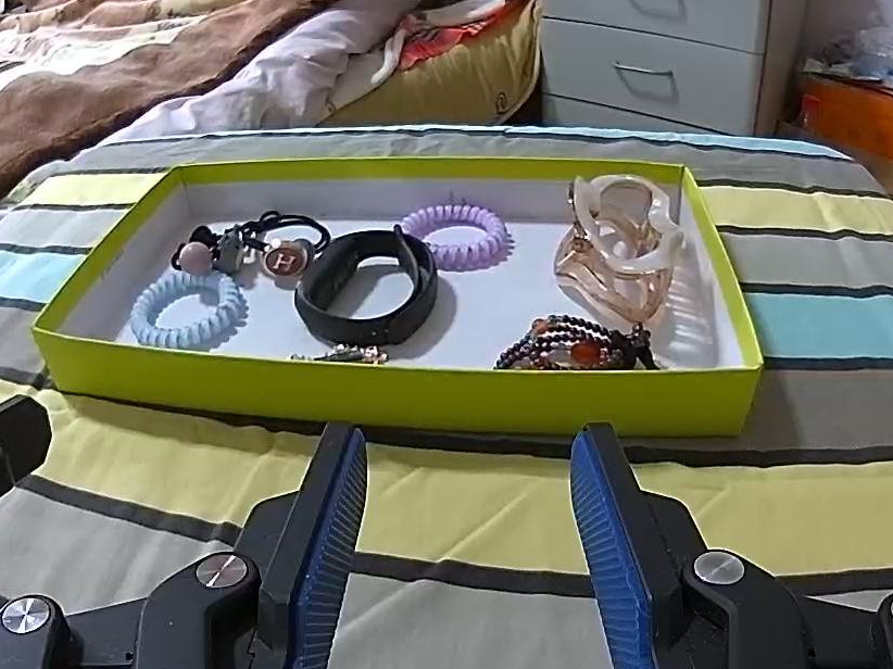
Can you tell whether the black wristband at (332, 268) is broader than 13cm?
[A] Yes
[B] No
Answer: [B]
